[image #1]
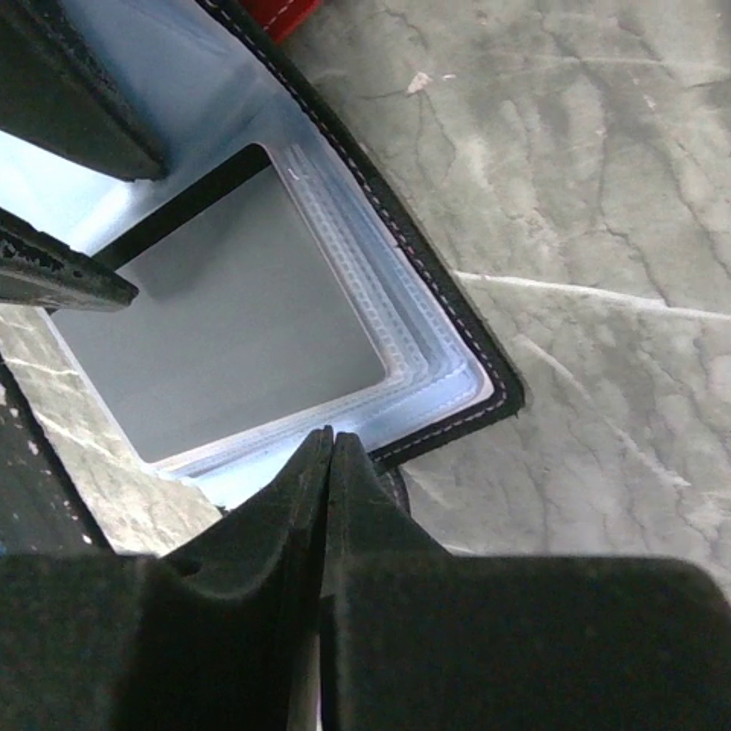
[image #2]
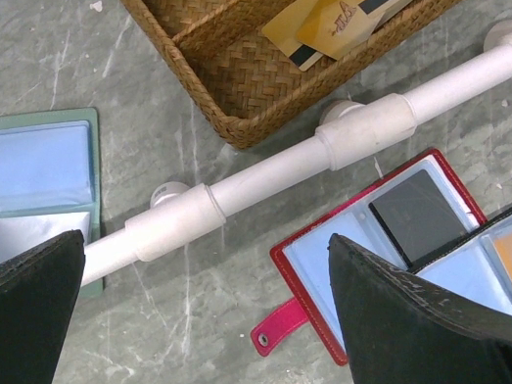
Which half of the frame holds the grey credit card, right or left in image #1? Left.
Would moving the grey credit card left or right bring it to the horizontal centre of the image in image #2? Left.
